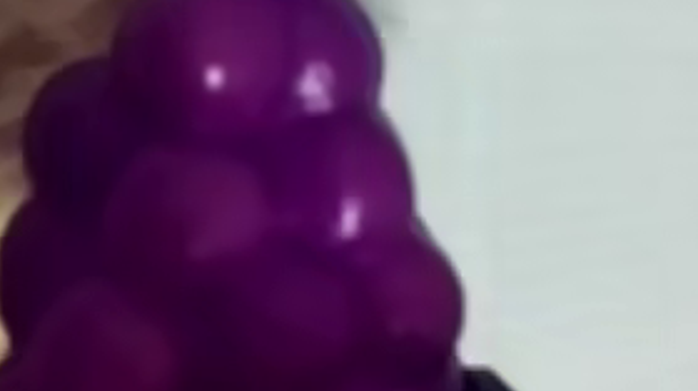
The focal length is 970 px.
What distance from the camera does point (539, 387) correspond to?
0.338 meters

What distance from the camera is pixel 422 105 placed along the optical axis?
28.5cm

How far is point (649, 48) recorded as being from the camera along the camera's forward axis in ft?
1.039

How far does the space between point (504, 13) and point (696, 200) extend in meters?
0.116

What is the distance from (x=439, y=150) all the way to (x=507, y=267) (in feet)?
0.165

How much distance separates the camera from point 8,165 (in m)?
0.237

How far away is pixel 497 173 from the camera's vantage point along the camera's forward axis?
0.996 ft

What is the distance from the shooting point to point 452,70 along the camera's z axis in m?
0.286

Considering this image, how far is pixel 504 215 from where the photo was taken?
30.9 cm

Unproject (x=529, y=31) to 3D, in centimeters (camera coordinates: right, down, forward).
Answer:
(5.6, -5.1, 29.4)

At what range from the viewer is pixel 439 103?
0.942ft

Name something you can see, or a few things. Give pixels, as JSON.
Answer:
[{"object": "grapes", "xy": [233, 242]}]

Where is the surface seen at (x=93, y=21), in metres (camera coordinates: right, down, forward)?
(-0.064, -0.044, 0.237)
